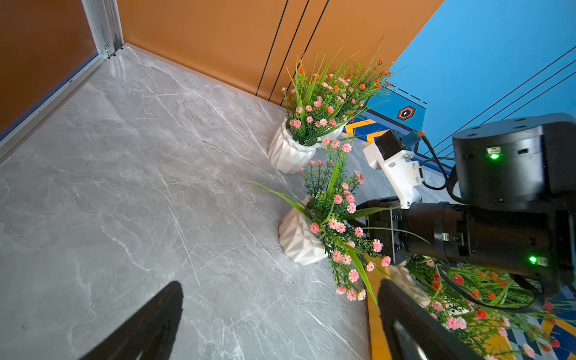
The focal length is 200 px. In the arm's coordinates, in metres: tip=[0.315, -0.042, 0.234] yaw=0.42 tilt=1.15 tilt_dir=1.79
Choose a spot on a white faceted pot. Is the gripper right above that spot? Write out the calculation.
White faceted pot: pixel (298, 237)
Going straight down, the gripper lands at: (212, 319)
Offset right in the picture ~ 0.101 m
Offset up in the picture ~ 0.097 m
Picture right, in the arm's axes = (cos(yaw), sin(yaw)) = (cos(0.42), sin(0.42)) = (0.913, 0.408)
Picture up, in the arm's axes = (-sin(yaw), cos(yaw)) = (-0.408, 0.913)
Move = offset right * picture right + offset up * picture up = 0.101 * (0.913, 0.408) + 0.097 * (-0.408, 0.913) = (0.053, 0.130) m
Goal = tip + move = (0.315, -0.042) + (0.053, 0.130) = (0.368, 0.088) m
Length of the move = sqrt(0.053**2 + 0.130**2) = 0.140 m
Lined up (within 0.02 m)? 0.140 >= 0.02, so no
